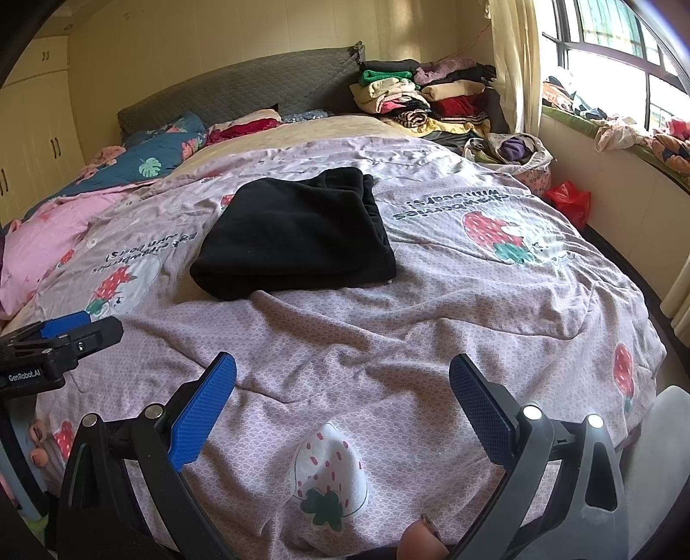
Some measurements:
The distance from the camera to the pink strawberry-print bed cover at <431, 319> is 20.2 cm.
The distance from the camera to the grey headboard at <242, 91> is 151.9 cm.
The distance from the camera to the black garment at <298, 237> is 24.0 cm.
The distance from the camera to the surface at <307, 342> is 20.0 cm.
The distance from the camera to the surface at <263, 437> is 14.0 cm.
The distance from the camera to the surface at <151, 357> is 19.3 cm.
